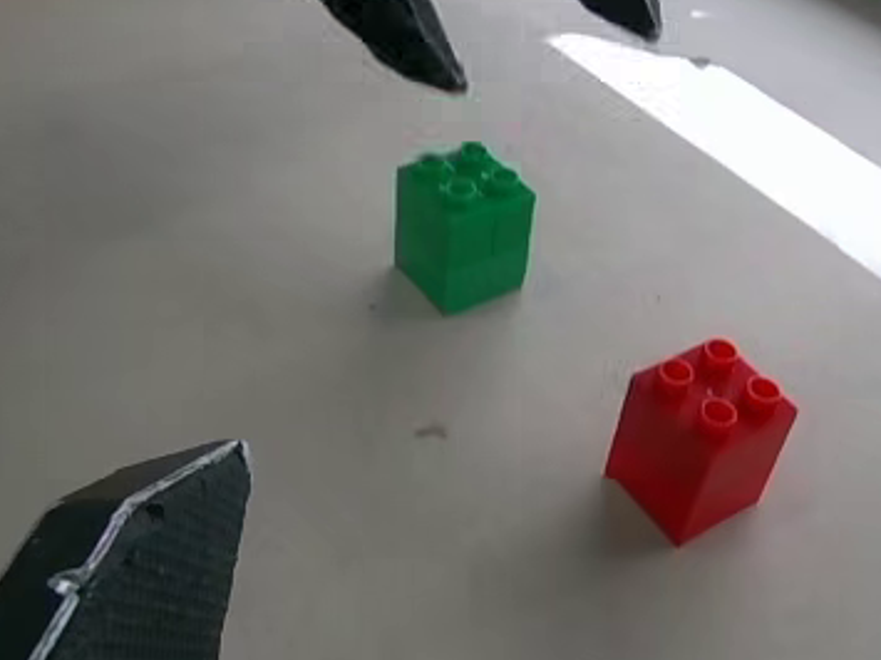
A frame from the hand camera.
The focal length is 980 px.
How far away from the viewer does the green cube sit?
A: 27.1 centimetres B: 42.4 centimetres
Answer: A: 27.1 centimetres
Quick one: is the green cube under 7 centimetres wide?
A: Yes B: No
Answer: A: Yes
